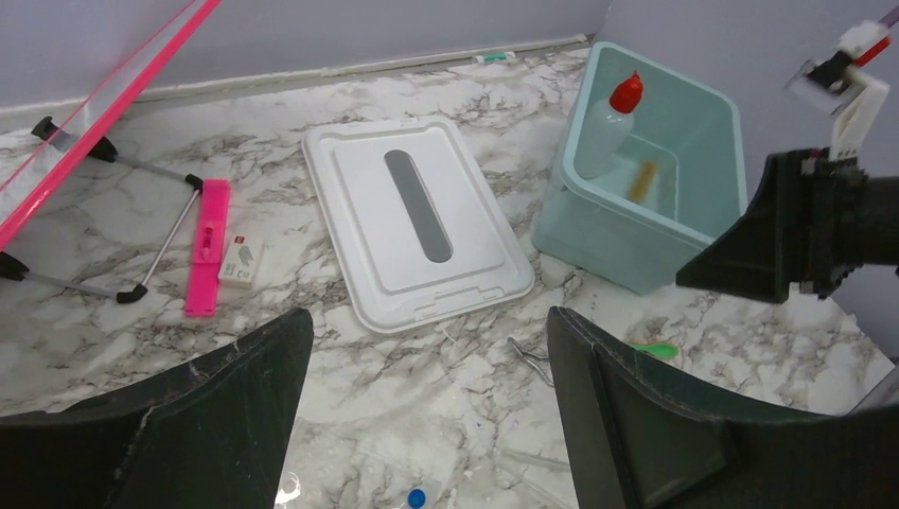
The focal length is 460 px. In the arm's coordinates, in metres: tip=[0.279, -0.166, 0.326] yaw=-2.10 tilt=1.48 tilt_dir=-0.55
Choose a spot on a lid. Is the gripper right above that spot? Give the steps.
Lid: pixel (435, 264)
Going straight down, the gripper lands at: (354, 478)
Offset right in the image ≈ 0.061 m
Offset up in the image ≈ 0.219 m
Image right, in the arm's axes = (cos(yaw), sin(yaw)) = (cos(-2.10), sin(-2.10)) = (-0.505, -0.863)
Image up, in the arm's axes = (-sin(yaw), cos(yaw)) = (0.863, -0.505)
Move = offset right · image right + offset up · image up = 0.061 · (-0.505, -0.863) + 0.219 · (0.863, -0.505) = (0.158, -0.163) m
Goal = tip + move = (0.279, -0.166) + (0.158, -0.163) = (0.437, -0.329) m
Distance to move = √(0.158² + (-0.163)²) = 0.227 m
Lined up (within 0.02 m)? 0.227 ≥ 0.02, so no
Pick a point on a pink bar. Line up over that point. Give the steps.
Pink bar: pixel (216, 188)
Going straight down, the gripper lands at: (354, 478)
Offset right in the image ≈ -0.183 m
Offset up in the image ≈ 0.277 m
Image right, in the arm's axes = (cos(yaw), sin(yaw)) = (cos(-2.10), sin(-2.10)) = (-0.505, -0.863)
Image up, in the arm's axes = (-sin(yaw), cos(yaw)) = (0.863, -0.505)
Move = offset right · image right + offset up · image up = -0.183 · (-0.505, -0.863) + 0.277 · (0.863, -0.505) = (0.331, 0.018) m
Goal = tip + move = (0.279, -0.166) + (0.331, 0.018) = (0.610, -0.148) m
Distance to move = √(0.331² + 0.018²) = 0.331 m
Lined up before moving (within 0.02 m)? 0.331 ≥ 0.02, so no
